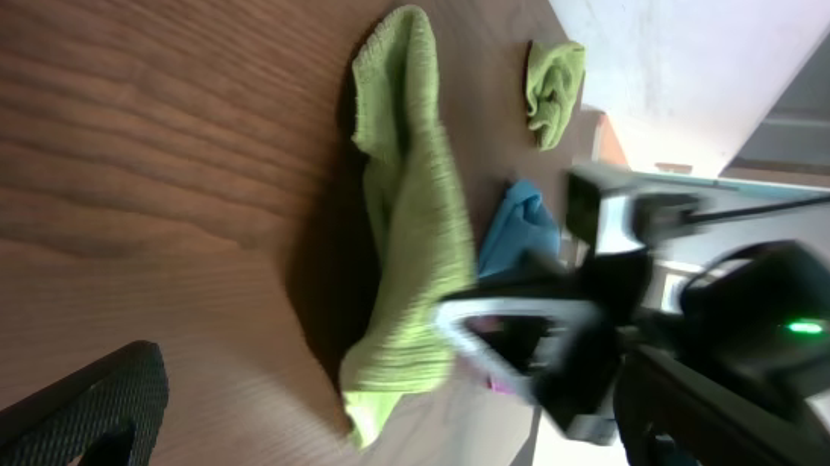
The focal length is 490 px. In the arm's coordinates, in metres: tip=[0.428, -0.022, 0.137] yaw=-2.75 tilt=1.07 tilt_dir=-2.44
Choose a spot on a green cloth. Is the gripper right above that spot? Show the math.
Green cloth: pixel (398, 363)
Going straight down, the gripper lands at: (6, 248)
Gap right in the picture ≈ 0.185 m
Gap up in the picture ≈ -0.115 m
Picture right, in the arm's axes = (cos(yaw), sin(yaw)) = (cos(-2.75), sin(-2.75)) = (-0.924, -0.382)
Picture up, in the arm's axes = (-sin(yaw), cos(yaw)) = (0.382, -0.924)
Move = gap right × picture right + gap up × picture up = 0.185 × (-0.924, -0.382) + (-0.115) × (0.382, -0.924) = (-0.215, 0.036) m
Target = tip + move = (0.428, -0.022) + (-0.215, 0.036) = (0.213, 0.014) m
Length of the move = √((-0.215)² + 0.036²) = 0.218 m
Lined up (within 0.02 m)? 0.218 ≥ 0.02, so no
